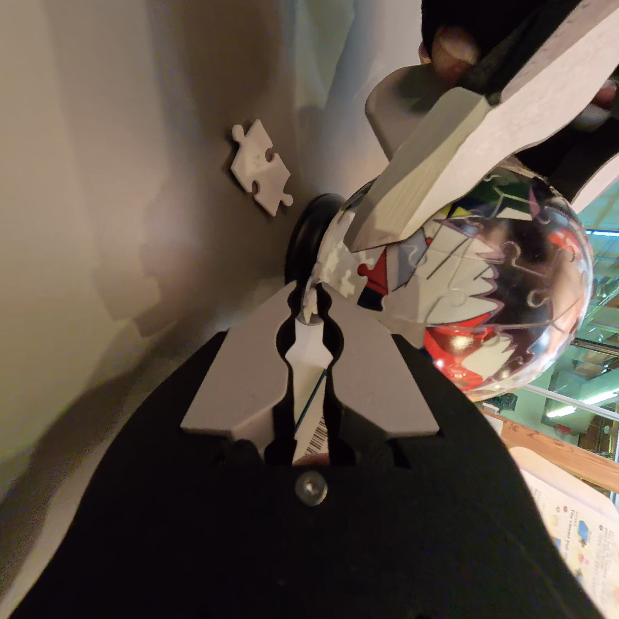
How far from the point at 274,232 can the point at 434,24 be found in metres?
0.10

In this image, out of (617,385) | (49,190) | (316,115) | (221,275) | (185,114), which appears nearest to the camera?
(49,190)

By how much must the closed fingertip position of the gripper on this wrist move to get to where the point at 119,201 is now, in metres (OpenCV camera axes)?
(-0.059, -0.018, -0.073)

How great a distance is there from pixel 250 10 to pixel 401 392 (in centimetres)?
14.4

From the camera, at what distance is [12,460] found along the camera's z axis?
0.07m

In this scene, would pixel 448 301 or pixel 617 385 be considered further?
pixel 617 385

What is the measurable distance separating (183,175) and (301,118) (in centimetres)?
7.4

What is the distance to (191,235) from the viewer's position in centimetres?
10.1

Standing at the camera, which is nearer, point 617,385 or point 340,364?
point 340,364

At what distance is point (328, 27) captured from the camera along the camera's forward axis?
129mm

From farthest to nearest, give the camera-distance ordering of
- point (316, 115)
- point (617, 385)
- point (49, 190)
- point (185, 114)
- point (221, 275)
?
point (617, 385)
point (316, 115)
point (221, 275)
point (185, 114)
point (49, 190)

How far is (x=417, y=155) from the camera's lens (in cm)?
8.1

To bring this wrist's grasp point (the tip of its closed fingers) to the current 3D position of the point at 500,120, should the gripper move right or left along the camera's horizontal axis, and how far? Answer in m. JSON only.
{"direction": "right", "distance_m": 0.052}

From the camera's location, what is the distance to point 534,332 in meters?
0.09

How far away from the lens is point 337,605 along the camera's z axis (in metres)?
0.04

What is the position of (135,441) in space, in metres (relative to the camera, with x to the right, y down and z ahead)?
(-0.041, 0.031, 0.061)

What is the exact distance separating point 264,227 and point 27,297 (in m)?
0.09

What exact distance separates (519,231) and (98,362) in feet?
0.49

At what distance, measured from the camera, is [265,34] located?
0.10 metres

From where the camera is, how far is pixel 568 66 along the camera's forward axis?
0.07 m

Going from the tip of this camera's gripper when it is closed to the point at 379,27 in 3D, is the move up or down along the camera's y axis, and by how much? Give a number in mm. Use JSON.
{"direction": "up", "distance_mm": 162}

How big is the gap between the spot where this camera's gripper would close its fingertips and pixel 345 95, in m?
0.11

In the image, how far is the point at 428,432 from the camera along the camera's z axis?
6.4cm

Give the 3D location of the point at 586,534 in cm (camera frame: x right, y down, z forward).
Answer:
(33.0, 26.8, 30.9)

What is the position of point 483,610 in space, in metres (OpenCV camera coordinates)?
(0.025, 0.043, 0.037)

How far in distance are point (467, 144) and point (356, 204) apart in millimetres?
53

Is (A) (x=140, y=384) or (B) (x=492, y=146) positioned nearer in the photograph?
(B) (x=492, y=146)
